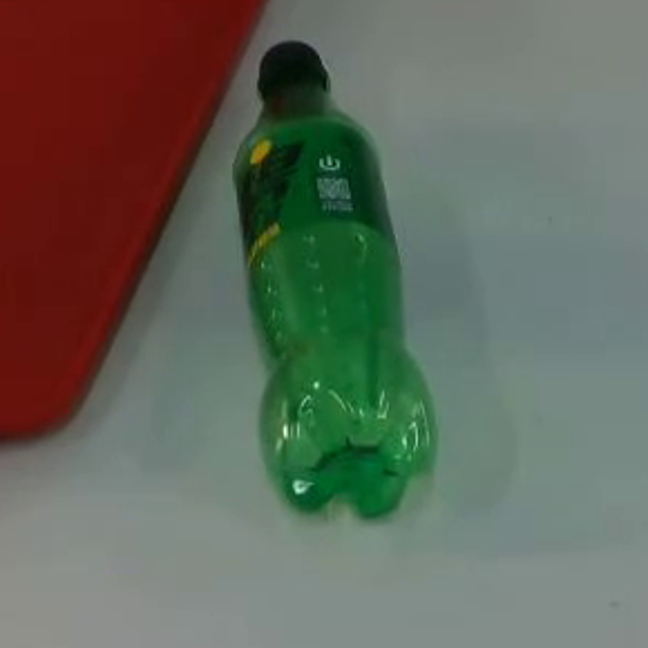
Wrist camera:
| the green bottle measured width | 56 mm |
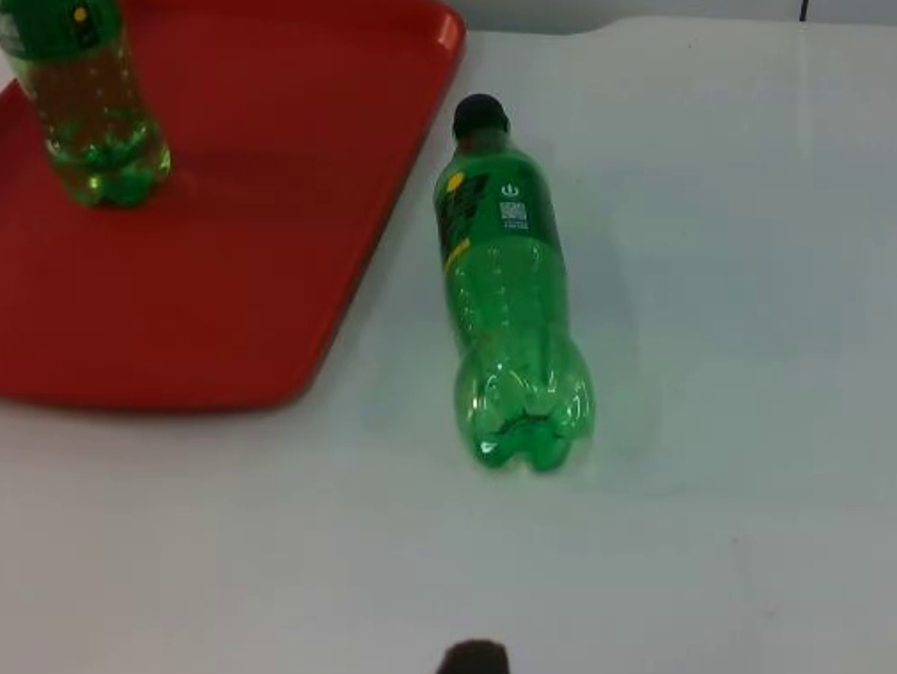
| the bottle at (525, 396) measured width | 55 mm |
